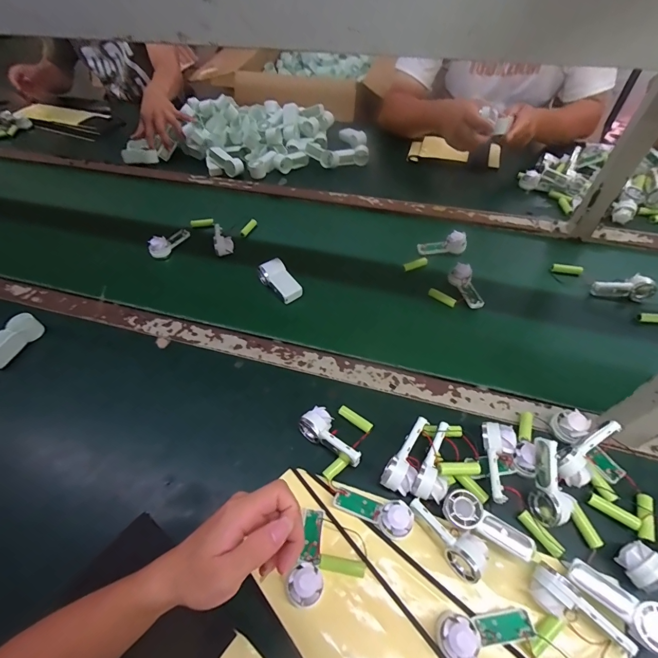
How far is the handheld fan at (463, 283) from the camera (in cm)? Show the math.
Opposite edges: (458, 262), (476, 309)
Physical size ≈ 9.0 cm
Size in the image = sqrt((476 - 458)^2 + (309 - 262)^2) = 50 px
Focal length ≈ 360 px
Depth = focal length * physical size / size in the image = 360 * 9.0 / 50 = 64.8 cm
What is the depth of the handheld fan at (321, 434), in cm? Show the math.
Opposite edges: (309, 410), (354, 467)
Physical size ≈ 9.7 cm
Size in the image = sqrt((354 - 309)^2 + (467 - 410)^2) = 73 px
Depth = focal length * physical size / size in the image = 360 * 9.7 / 73 = 47.8 cm
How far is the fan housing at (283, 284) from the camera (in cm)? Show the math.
Opposite edges: (264, 262), (294, 300)
Physical size ≈ 9.0 cm
Size in the image = sqrt((294 - 264)^2 + (300 - 262)^2) = 48 px
Depth = focal length * physical size / size in the image = 360 * 9.0 / 48 = 67.5 cm
